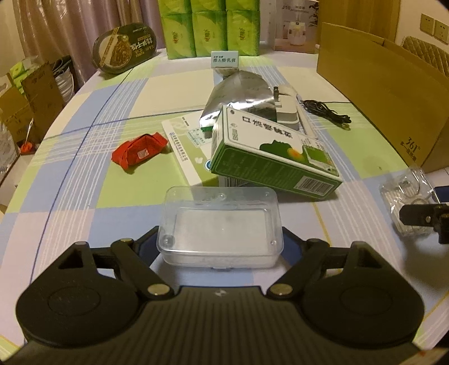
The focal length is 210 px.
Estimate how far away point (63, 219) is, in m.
0.180
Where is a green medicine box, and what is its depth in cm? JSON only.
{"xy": [269, 157], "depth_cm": 14.5}
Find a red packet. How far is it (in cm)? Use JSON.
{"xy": [139, 150], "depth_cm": 22.5}
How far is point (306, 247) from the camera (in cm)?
10.2
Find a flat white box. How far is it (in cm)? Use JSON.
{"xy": [185, 146], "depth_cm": 20.9}
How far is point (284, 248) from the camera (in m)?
0.125
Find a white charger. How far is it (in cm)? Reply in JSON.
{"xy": [286, 112], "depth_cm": 24.5}
